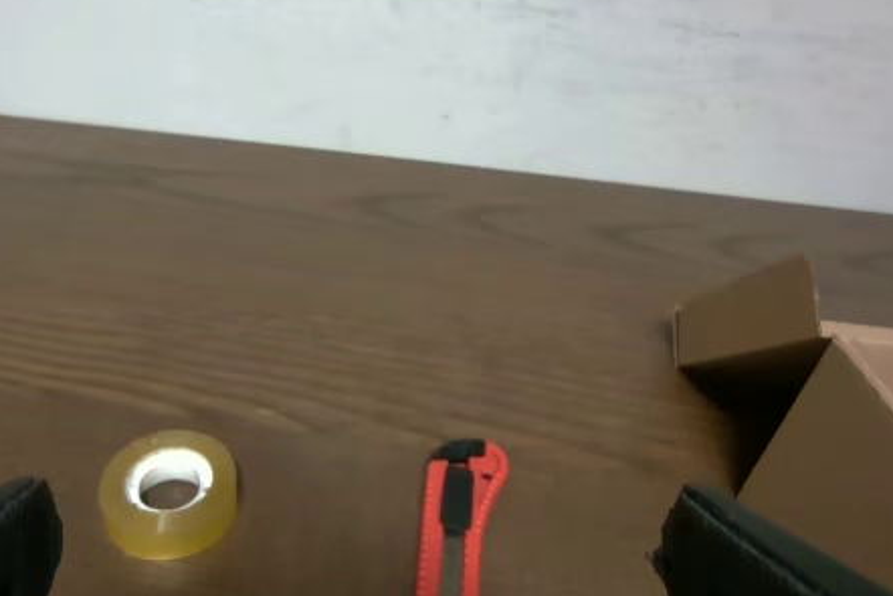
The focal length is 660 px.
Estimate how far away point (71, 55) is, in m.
0.60
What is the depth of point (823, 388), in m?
0.26
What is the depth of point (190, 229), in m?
0.49
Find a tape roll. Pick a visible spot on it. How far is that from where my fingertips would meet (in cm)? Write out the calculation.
Where the fingertips would meet: at (350, 518), depth ≈ 9.5 cm
Tape roll: at (156, 534), depth ≈ 26.0 cm
Forward = object depth - fingertip depth = 26.0 - 9.5 = 16.5 cm
Right of the fingertips ≈ -7.9 cm
Down from the fingertips ≈ 6.5 cm
Straight-line distance = √(forward² + right² + down²) = √(16.5² + (-7.9)² + 6.5²) = 19.4 cm
